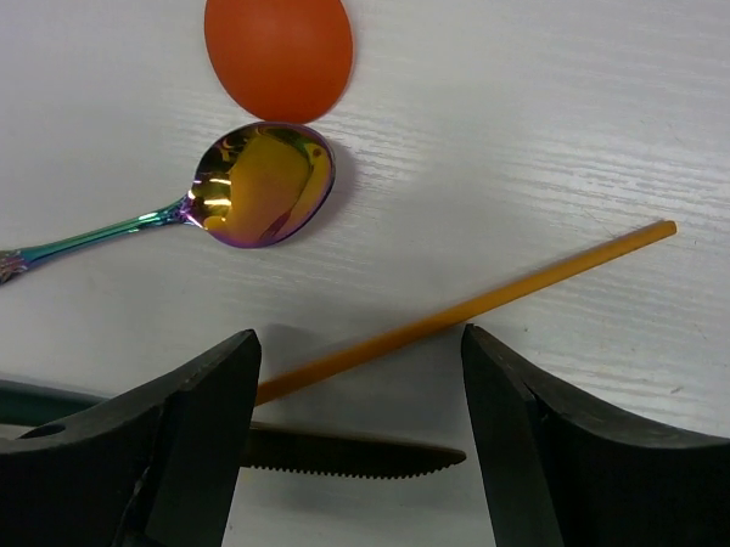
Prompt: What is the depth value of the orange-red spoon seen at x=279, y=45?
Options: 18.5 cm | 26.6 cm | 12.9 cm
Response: 12.9 cm

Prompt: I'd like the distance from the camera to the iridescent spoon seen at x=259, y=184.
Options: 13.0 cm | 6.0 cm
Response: 13.0 cm

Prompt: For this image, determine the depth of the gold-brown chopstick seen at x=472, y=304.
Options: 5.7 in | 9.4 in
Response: 5.7 in

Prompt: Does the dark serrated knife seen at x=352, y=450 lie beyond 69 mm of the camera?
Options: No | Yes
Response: Yes

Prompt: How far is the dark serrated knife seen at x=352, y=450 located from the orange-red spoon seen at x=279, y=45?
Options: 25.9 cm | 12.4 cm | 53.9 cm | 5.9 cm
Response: 12.4 cm

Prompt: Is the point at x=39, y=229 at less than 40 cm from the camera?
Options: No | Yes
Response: Yes

